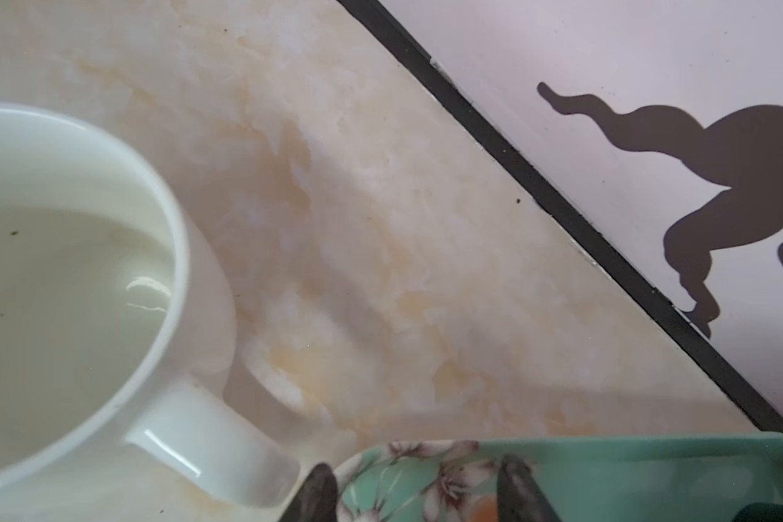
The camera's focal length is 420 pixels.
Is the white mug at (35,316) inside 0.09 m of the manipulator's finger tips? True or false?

false

